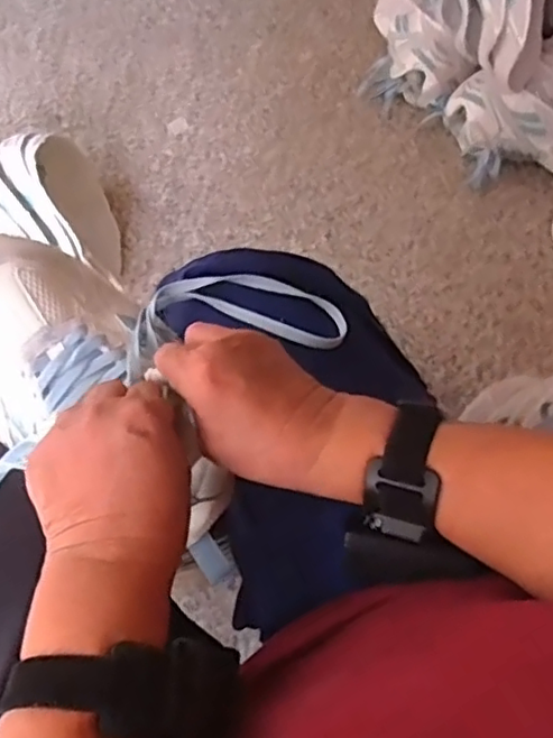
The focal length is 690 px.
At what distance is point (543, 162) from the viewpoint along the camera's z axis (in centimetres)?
99.6

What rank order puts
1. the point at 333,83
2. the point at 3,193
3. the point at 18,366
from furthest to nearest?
the point at 333,83, the point at 3,193, the point at 18,366

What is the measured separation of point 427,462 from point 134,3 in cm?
109.4

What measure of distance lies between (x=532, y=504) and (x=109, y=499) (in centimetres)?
19.9

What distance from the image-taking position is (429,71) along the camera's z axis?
0.996 metres

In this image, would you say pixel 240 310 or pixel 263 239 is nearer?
pixel 240 310

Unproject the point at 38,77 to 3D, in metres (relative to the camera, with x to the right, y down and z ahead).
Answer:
(-0.385, -0.471, 1.083)

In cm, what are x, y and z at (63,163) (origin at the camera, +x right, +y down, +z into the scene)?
(-29.8, -28.8, 94.5)

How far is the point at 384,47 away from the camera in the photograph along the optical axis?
1126mm

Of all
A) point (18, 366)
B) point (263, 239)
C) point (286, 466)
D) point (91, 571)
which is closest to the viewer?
point (91, 571)

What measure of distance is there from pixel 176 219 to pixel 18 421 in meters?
0.621

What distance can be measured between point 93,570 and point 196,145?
0.856 meters

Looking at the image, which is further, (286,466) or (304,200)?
(304,200)

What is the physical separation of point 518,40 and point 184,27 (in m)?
0.556

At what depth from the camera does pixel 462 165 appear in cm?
105.1

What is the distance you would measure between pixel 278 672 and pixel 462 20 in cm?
90.5

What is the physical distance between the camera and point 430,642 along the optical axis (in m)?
0.305

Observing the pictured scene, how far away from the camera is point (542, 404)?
2.287 feet

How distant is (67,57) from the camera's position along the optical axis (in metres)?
1.097

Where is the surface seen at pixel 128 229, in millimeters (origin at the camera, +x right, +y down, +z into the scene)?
(-215, -203, 989)

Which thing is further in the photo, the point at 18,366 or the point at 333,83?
the point at 333,83

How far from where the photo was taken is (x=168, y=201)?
39.80 inches

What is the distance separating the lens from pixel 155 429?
34.7 centimetres
